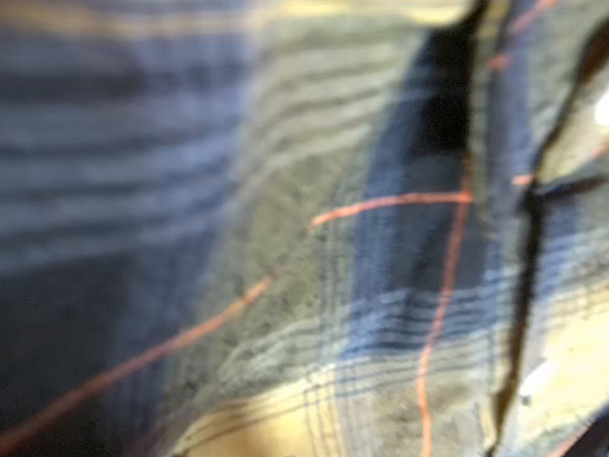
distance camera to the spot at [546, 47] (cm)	7.8
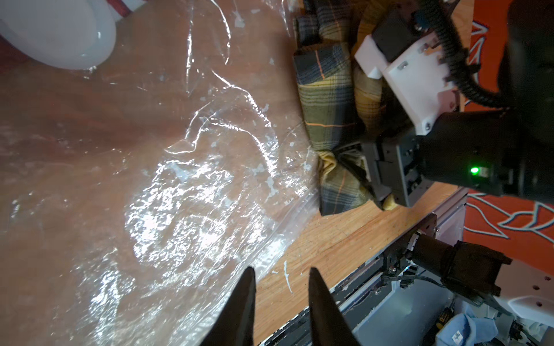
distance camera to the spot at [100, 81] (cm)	13.8
